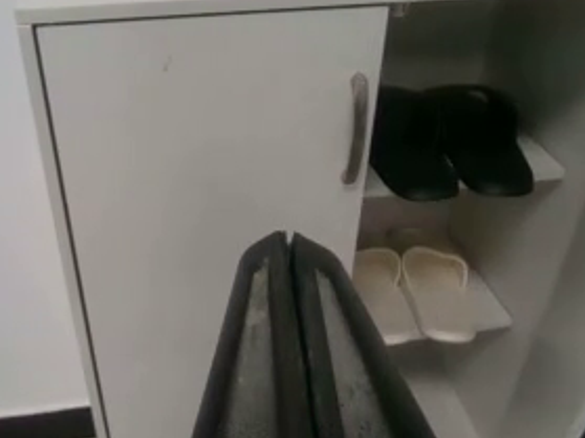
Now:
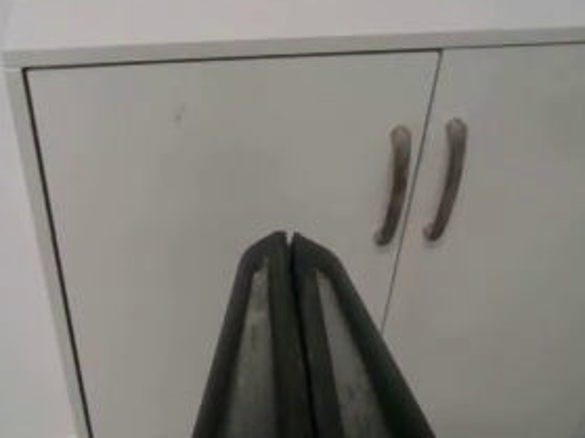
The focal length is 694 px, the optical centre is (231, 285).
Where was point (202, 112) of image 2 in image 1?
[186, 62]
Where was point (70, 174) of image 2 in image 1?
[74, 119]
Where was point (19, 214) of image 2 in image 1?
[25, 183]
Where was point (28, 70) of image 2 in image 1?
[37, 26]
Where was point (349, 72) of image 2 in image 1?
[310, 25]
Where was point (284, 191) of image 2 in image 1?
[259, 134]
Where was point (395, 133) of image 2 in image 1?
[354, 80]
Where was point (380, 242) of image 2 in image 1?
[346, 180]
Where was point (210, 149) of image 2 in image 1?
[194, 96]
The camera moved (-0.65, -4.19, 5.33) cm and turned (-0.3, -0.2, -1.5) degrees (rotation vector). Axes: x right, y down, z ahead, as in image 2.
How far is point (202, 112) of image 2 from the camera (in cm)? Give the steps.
In image 1: (186, 62)
Lens distortion: small
Without the rotation = (186, 62) rotated by (0.3, 0.2, 1.5) degrees = (194, 57)
Disparity in y = 57 - 112 = -55 px
Pixels from centre = 57 - 285 = -228 px
Depth = (focal length × move down - pixels from centre × move ahead) / disparity = (694 × (-4.19) - (-228) × 5.33) / (-55) = (-2907.86 - (-1215.24)) / (-55) = -1692.62 / (-55) = 30.8 cm
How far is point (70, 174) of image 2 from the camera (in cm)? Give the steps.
In image 1: (74, 119)
Lens distortion: small
Without the rotation = (74, 119) rotated by (0.3, 0.2, 1.5) degrees = (81, 111)
Disparity in y = 111 - 174 = -63 px
Pixels from centre = 111 - 285 = -174 px
Depth = (focal length × move down - pixels from centre × move ahead) / disparity = (694 × (-4.19) - (-174) × 5.33) / (-63) = (-2907.86 - (-927.42)) / (-63) = -1980.44 / (-63) = 31.4 cm
